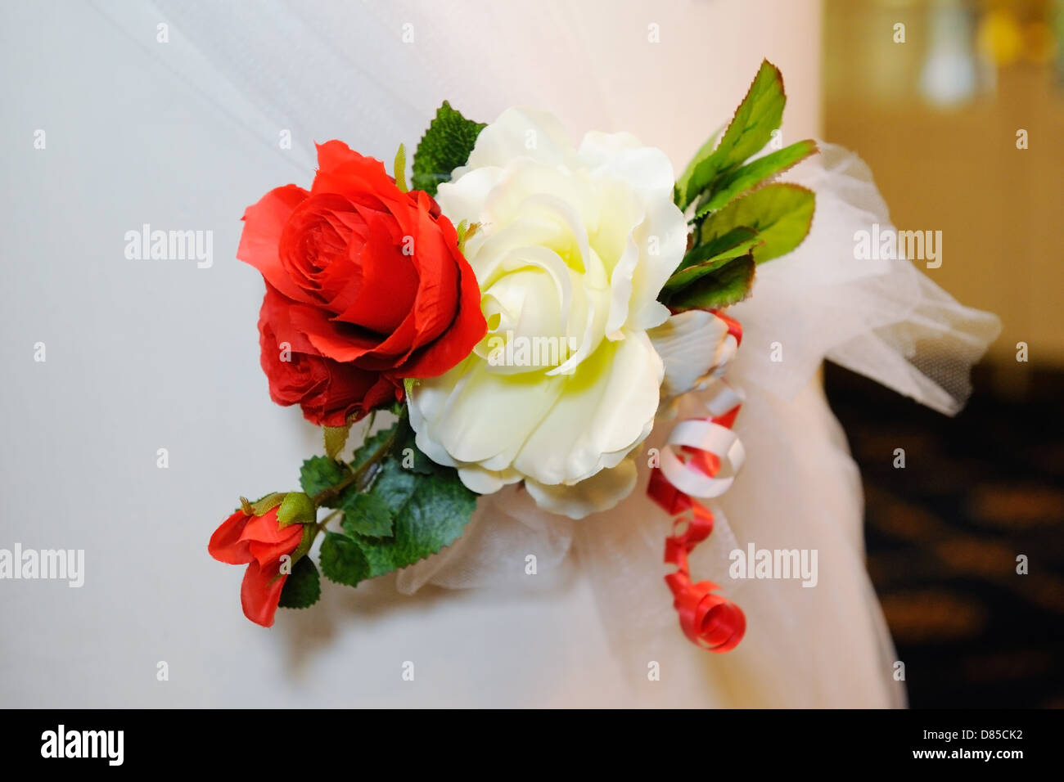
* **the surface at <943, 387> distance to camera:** 41.7 cm
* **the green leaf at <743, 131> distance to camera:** 36.2 cm
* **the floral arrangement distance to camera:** 33.4 cm
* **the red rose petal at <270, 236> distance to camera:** 33.2 cm
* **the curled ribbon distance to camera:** 38.2 cm
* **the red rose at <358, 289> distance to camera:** 31.5 cm
